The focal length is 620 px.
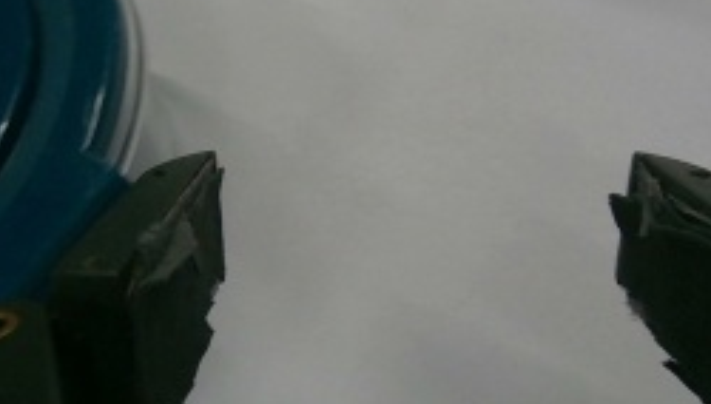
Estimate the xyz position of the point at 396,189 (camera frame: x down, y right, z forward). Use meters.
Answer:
(-0.004, 0.012, 0.184)

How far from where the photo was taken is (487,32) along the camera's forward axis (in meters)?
0.202

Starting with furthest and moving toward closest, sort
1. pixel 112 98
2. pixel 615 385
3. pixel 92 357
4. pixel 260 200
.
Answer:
pixel 260 200, pixel 615 385, pixel 112 98, pixel 92 357

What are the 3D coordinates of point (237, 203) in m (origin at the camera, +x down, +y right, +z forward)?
(0.000, -0.036, 0.190)

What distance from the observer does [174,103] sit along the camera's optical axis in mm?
209

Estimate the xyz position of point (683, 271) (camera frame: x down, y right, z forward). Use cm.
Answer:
(0.9, 4.4, 8.2)

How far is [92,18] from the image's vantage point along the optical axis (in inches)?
5.29

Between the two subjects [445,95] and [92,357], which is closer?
[92,357]

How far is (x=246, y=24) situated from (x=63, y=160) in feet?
0.377

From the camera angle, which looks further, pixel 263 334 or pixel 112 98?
pixel 263 334

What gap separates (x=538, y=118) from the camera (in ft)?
0.612

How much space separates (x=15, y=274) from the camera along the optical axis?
0.323 ft

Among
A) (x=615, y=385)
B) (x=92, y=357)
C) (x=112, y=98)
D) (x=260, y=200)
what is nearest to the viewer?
(x=92, y=357)

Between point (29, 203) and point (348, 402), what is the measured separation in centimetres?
9.0

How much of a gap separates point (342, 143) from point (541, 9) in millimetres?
82

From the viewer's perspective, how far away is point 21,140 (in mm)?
126

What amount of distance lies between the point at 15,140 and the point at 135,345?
79 millimetres

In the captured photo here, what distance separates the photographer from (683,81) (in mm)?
184

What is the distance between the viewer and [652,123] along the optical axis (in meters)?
0.180

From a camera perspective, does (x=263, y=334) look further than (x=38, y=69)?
Yes

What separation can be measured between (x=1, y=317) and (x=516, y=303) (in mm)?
128

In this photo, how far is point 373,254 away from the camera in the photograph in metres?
0.177

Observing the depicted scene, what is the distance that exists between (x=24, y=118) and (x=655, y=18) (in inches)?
7.24
